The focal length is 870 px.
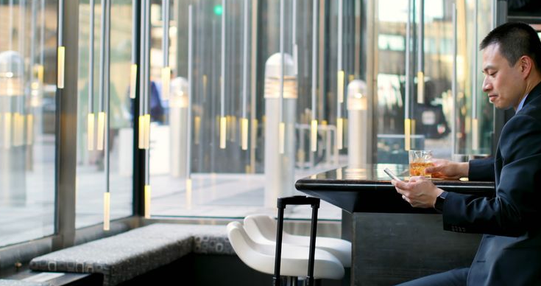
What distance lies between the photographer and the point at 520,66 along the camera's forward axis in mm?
2566

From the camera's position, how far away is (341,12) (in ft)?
16.1

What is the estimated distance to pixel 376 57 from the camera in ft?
16.0

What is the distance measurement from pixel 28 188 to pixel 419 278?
6.49ft

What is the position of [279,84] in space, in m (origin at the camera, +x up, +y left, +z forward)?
(0.33, -0.05, 4.96)

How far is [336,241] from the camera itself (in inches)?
147

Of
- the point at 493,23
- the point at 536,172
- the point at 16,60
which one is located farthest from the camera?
the point at 493,23

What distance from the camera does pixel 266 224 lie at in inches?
148

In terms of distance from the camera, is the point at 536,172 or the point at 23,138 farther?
the point at 23,138

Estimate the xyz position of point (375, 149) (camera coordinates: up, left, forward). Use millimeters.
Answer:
(-35, -591, 4870)

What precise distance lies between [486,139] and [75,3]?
2.29 meters

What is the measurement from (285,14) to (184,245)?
56.2 inches

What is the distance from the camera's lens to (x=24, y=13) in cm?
387

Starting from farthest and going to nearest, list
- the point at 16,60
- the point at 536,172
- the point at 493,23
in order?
the point at 493,23
the point at 16,60
the point at 536,172

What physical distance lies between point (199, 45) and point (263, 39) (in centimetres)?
38

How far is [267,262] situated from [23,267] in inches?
51.2

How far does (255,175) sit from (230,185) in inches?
6.4

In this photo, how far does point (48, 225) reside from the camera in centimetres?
422

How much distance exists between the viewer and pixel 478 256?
8.48ft

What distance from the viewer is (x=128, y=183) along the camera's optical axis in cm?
515

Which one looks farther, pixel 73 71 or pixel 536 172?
pixel 73 71

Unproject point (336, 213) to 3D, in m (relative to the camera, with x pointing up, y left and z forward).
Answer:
(-0.40, -0.37, 4.88)

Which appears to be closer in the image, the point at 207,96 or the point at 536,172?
the point at 536,172
